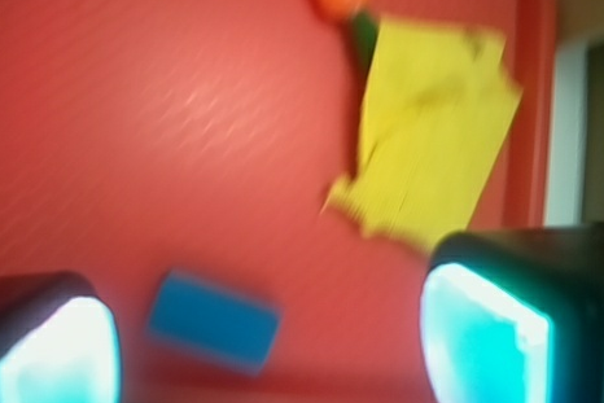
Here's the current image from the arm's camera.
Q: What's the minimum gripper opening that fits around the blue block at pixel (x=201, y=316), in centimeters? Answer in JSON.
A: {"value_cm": 3.8}
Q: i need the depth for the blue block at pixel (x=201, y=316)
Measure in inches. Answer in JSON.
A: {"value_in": 8.2}
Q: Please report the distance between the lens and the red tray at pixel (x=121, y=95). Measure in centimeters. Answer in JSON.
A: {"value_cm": 21.5}
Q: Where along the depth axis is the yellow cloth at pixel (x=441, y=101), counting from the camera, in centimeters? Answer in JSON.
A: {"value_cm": 23.5}
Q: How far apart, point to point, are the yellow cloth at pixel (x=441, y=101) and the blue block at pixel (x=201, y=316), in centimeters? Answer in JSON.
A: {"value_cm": 17.0}
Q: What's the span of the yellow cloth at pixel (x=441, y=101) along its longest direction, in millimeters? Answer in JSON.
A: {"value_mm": 123}
